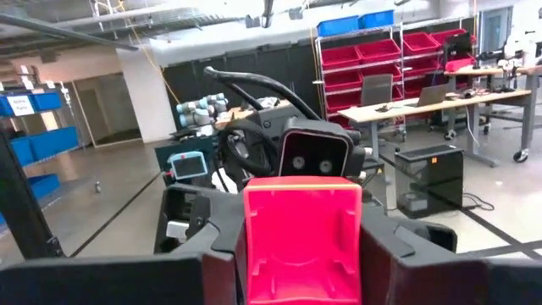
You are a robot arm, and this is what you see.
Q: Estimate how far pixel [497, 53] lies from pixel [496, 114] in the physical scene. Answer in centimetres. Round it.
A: About 74 centimetres apart.
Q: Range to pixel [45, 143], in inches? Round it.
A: 130 inches.
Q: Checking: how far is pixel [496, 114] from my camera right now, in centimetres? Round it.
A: Approximately 340 centimetres.
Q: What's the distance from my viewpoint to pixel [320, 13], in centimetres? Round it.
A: Around 496 centimetres.
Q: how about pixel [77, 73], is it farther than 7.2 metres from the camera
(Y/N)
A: N
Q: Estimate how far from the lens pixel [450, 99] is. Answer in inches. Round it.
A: Its depth is about 120 inches.
